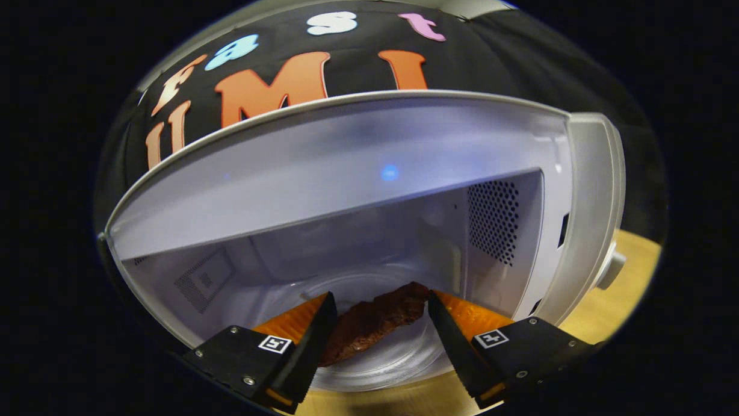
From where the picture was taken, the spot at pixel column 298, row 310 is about 112 mm away.
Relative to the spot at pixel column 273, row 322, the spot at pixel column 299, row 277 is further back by 191 mm.
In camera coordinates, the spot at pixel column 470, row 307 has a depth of 102 mm.
